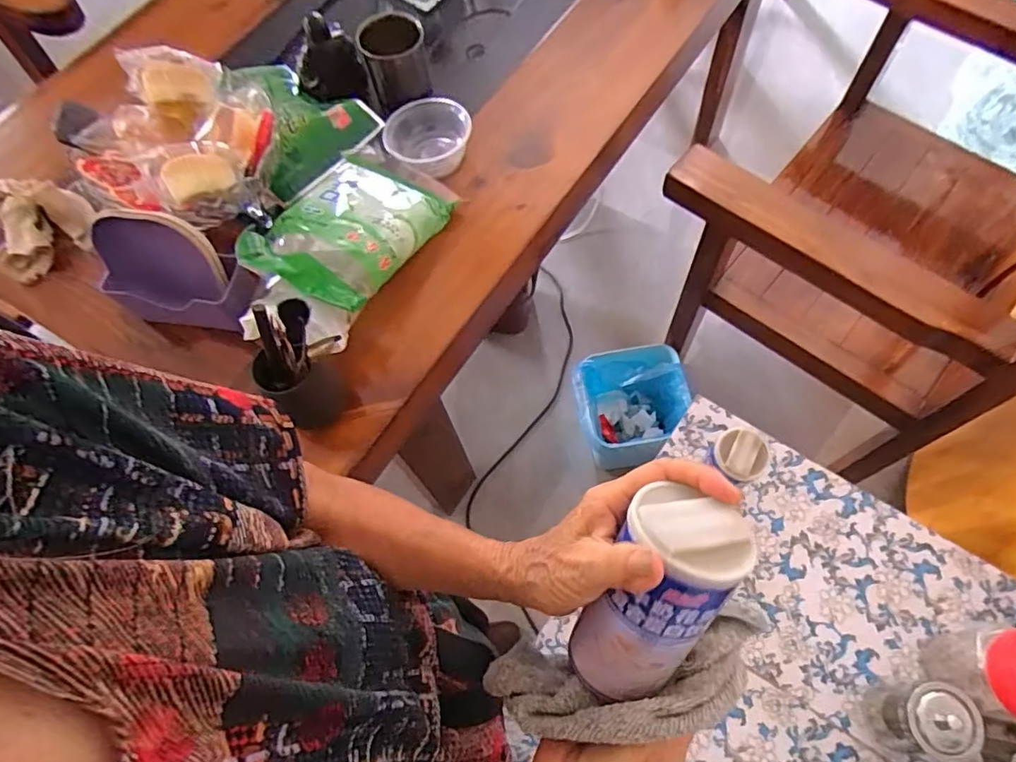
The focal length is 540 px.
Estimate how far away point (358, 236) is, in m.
0.620
